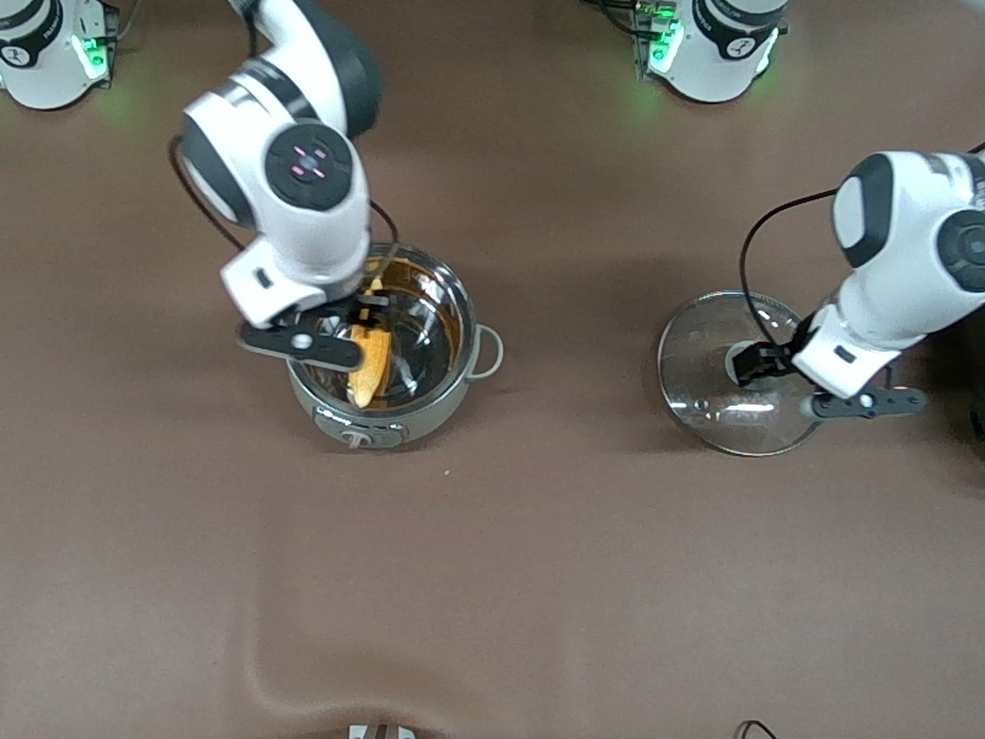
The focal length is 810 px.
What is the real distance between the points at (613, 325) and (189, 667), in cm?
71.7
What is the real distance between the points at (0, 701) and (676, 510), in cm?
87.1
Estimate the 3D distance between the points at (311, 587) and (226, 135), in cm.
61.1
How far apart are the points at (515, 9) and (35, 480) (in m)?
1.03
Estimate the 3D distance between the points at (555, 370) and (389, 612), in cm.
39.1
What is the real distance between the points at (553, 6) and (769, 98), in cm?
36.9
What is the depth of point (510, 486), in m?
1.06
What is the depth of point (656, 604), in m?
1.00
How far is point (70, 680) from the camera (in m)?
0.99
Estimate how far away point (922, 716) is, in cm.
95.2
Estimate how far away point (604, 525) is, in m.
1.04
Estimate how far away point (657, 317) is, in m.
1.14
